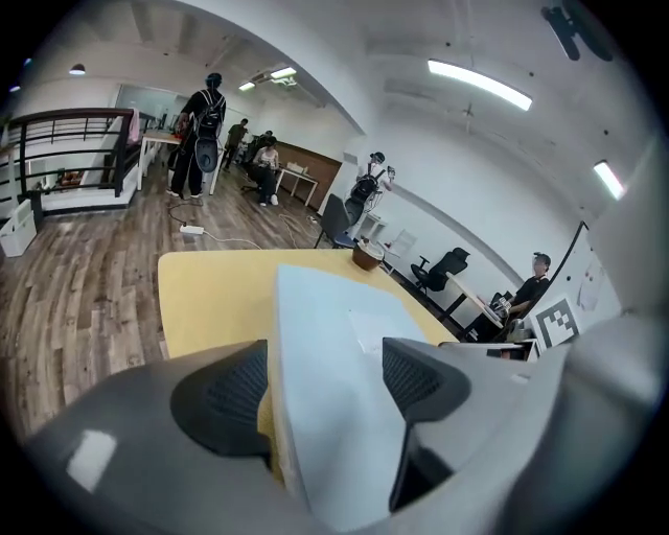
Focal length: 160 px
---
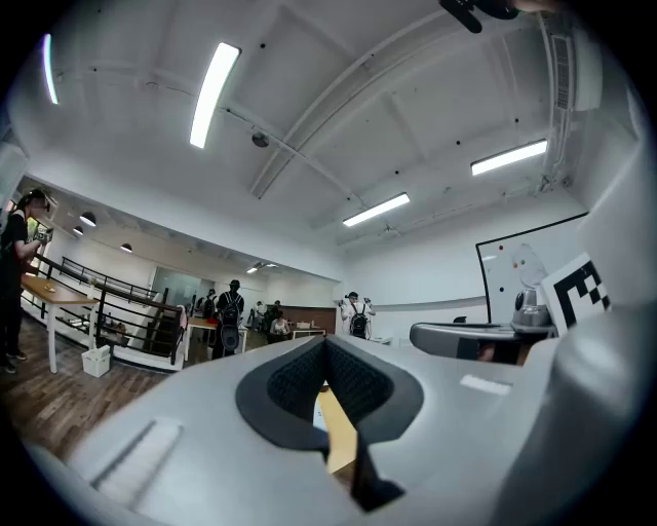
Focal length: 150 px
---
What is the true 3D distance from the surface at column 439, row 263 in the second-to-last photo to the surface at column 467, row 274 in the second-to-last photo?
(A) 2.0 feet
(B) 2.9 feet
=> A
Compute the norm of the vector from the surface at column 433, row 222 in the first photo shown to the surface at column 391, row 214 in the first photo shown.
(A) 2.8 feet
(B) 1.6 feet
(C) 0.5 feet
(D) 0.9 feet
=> A
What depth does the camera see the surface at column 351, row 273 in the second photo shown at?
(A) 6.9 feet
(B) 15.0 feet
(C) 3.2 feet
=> B
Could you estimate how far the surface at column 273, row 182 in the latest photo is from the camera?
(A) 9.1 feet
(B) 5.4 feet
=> A
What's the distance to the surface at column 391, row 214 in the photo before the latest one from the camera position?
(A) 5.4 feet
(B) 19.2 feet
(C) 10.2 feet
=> C
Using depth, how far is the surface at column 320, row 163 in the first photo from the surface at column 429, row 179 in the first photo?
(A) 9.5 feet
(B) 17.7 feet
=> A
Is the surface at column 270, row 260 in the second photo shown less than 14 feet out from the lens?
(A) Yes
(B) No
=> A
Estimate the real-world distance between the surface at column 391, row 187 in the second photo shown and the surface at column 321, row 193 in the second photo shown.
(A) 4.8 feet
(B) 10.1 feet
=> A
